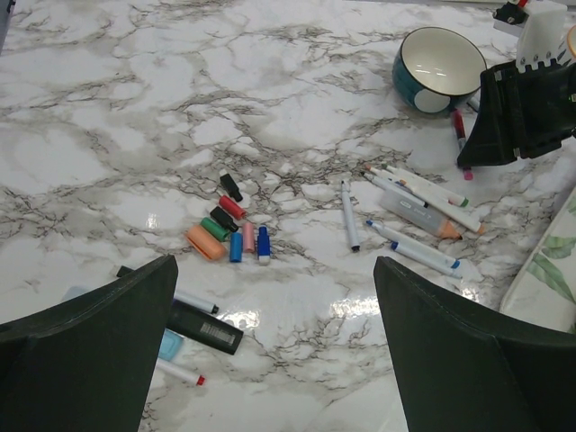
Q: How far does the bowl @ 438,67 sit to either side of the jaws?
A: Right by 20.7 cm
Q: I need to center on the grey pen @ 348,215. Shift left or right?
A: Right
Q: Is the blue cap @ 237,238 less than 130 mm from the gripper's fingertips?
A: No
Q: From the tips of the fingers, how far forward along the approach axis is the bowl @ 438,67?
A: 38.1 cm
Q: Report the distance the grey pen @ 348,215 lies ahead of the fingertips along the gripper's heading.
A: 17.9 cm
